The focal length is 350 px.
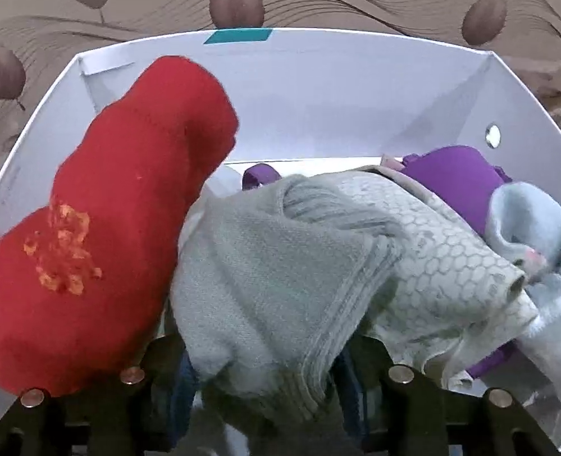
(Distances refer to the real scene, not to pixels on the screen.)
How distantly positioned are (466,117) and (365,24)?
17.6cm

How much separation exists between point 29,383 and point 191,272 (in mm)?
60

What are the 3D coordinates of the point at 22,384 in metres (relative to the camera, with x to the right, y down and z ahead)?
(-0.073, 0.046, 0.071)

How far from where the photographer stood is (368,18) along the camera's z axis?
32.5cm

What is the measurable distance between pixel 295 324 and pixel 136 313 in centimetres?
4.4

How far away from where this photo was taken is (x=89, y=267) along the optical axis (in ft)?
0.26

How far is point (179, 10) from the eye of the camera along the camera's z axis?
29.3 cm

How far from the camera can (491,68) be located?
195 mm

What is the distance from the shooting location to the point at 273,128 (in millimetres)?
243

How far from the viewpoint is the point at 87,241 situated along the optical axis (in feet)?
0.26

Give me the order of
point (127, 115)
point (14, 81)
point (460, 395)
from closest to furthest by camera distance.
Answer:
point (460, 395) < point (127, 115) < point (14, 81)

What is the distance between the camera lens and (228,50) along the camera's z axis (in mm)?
189

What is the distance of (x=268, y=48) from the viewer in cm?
19.0

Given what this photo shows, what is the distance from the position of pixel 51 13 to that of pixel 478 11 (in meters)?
0.47

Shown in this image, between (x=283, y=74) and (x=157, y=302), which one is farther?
(x=283, y=74)

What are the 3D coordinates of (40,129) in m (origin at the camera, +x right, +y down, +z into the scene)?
(-0.121, -0.050, 0.140)

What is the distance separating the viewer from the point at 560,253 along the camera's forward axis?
0.10 m

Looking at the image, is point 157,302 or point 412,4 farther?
point 412,4

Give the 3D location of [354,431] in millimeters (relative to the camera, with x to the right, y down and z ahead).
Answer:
(18, 48, 71)

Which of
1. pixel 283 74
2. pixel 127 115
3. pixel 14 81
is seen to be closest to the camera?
pixel 127 115

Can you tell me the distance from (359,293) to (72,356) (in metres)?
0.08

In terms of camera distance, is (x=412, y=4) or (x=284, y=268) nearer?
(x=284, y=268)

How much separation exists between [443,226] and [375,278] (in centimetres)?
3.8
